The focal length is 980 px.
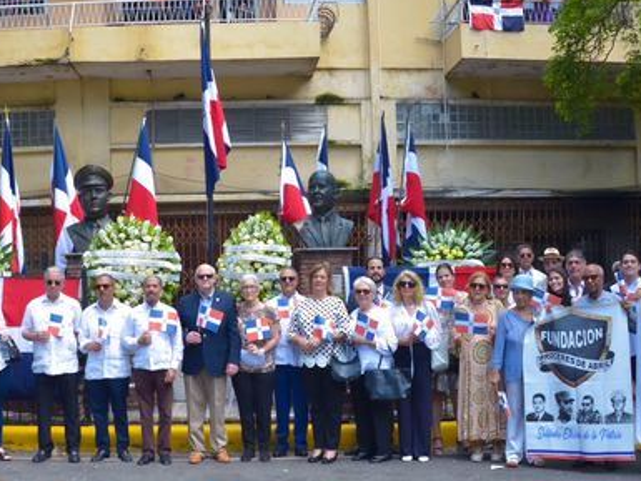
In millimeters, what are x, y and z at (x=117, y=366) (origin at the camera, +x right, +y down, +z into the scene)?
(-1837, 1147, 8743)

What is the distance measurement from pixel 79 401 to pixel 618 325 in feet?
16.9

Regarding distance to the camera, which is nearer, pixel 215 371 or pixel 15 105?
pixel 215 371

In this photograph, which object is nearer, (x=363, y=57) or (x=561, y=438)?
(x=561, y=438)

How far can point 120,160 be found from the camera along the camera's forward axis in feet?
59.7

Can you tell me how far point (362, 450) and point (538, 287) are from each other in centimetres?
248

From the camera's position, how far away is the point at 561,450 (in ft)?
28.2

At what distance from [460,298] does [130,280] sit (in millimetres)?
3403

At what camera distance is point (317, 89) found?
18.5 m

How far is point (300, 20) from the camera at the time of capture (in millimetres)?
17535

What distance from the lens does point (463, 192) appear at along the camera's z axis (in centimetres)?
1868

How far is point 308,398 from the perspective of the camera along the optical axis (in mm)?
9084

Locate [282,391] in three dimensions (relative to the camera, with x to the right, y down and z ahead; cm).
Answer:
(-36, 143, 925)

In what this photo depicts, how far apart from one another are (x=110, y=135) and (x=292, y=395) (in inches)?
400

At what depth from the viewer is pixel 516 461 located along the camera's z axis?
870 centimetres

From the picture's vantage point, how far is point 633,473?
849 centimetres

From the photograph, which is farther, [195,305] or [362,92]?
[362,92]

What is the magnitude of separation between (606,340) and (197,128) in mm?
11234

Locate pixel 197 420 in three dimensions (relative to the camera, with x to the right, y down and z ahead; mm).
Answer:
(-1132, 1653, 8932)

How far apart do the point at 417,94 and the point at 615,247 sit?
4.87m

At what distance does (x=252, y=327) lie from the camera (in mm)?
8751
